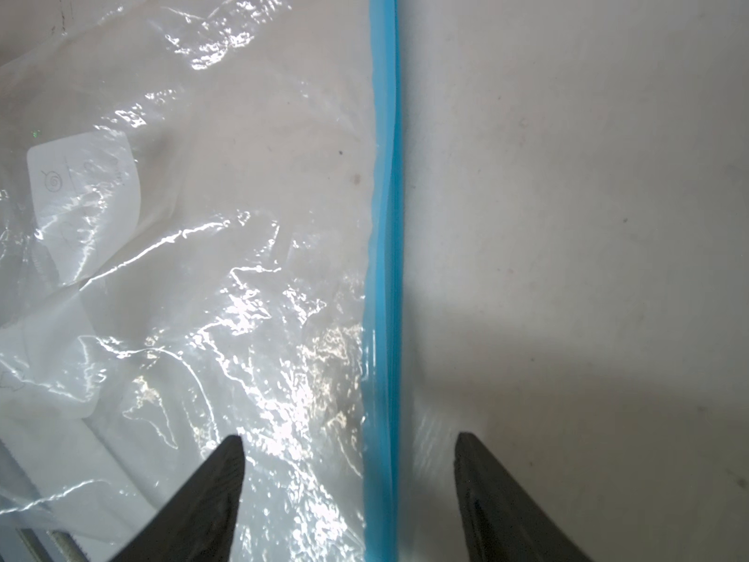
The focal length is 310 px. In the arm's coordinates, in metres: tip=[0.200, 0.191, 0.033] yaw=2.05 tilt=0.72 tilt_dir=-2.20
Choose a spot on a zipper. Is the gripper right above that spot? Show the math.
Zipper: pixel (385, 292)
Spot straight below the gripper: (371, 427)
Error right in the image: about 0.007 m
Error up in the image: about 0.047 m
Image right, in the arm's axes = (cos(yaw), sin(yaw)) = (cos(2.05), sin(2.05)) = (-0.461, 0.887)
Image up, in the arm's axes = (-sin(yaw), cos(yaw)) = (-0.887, -0.461)
Move = error right * image right + error up * image up = 0.007 * (-0.461, 0.887) + 0.047 * (-0.887, -0.461) = (-0.045, -0.015) m
Target = tip + move = (0.200, 0.191) + (-0.045, -0.015) = (0.155, 0.176) m
Distance to move = sqrt((-0.045)^2 + (-0.015)^2) = 0.047 m
Lined up (within 0.02 m)? 0.047 >= 0.02, so no
